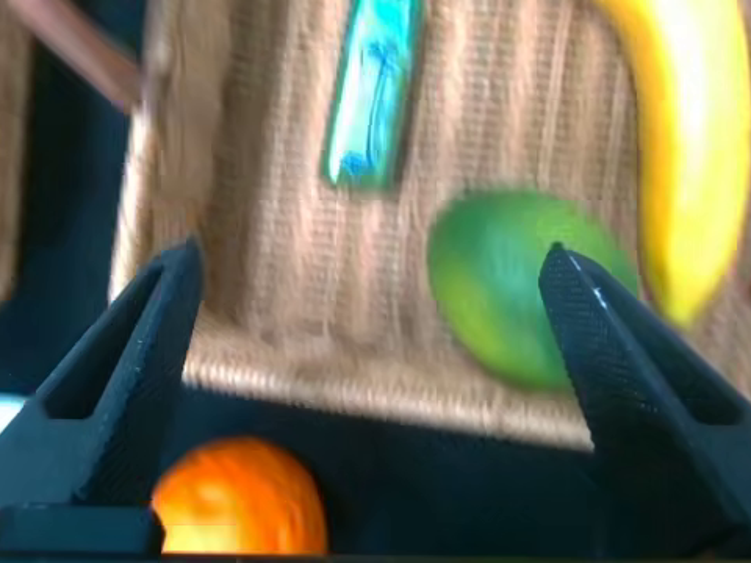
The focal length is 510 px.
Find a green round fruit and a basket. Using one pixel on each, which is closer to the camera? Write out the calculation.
Green round fruit: pixel (498, 229), depth ≈ 16.9 cm
Basket: pixel (324, 337), depth ≈ 22.9 cm
Depths: 16.9 < 22.9
Closer: green round fruit
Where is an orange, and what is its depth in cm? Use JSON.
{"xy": [237, 502], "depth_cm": 17.7}
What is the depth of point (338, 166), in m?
0.222
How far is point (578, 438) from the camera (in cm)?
16.3
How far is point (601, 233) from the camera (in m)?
0.168
